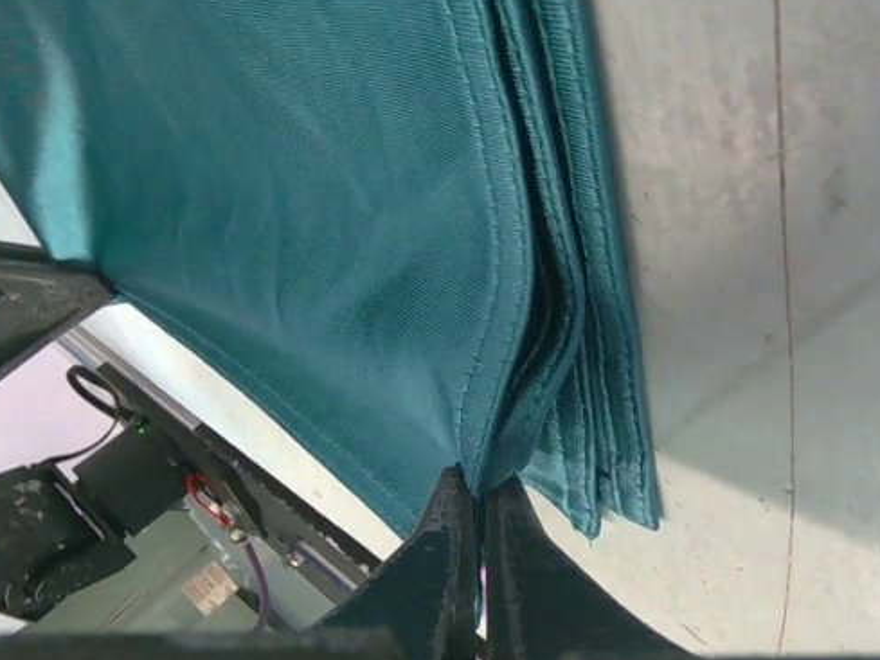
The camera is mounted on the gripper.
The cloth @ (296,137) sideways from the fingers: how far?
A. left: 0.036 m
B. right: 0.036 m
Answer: A. left: 0.036 m
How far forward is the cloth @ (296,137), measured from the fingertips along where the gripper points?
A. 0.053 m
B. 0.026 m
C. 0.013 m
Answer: A. 0.053 m
